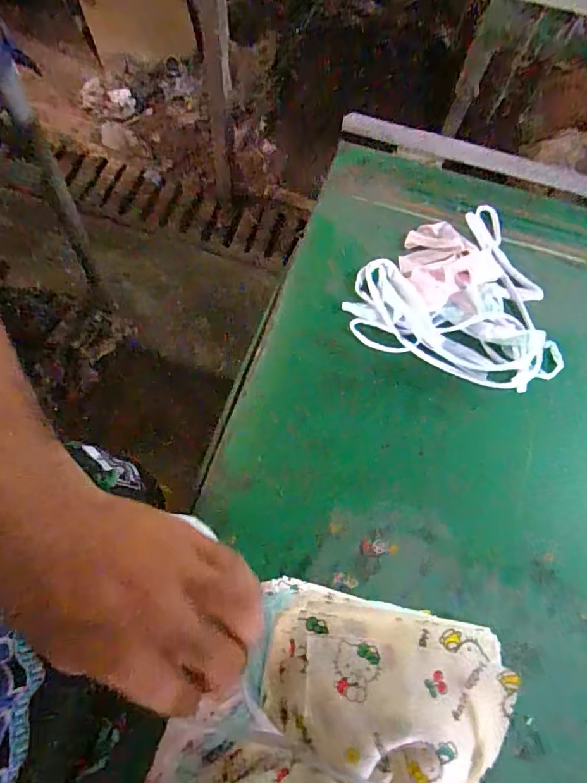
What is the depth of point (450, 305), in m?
0.727
